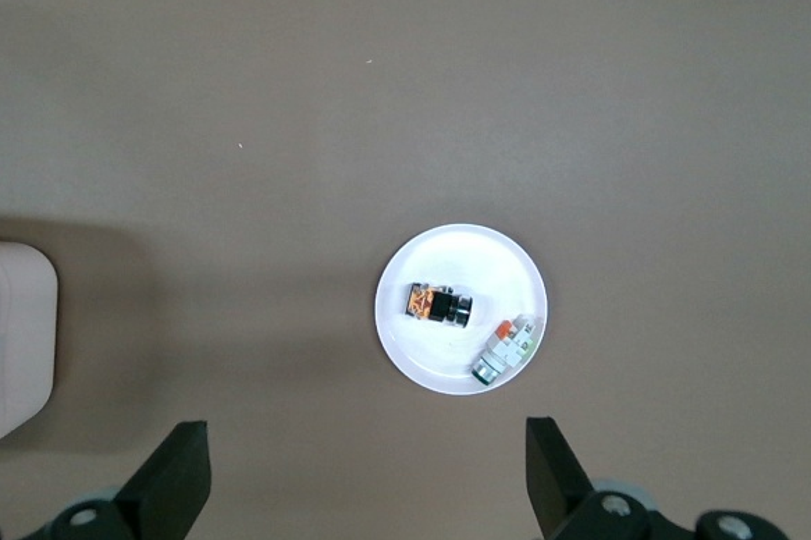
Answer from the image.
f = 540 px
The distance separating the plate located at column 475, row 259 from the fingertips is 0.432m.
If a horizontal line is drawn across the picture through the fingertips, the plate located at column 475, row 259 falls above it.
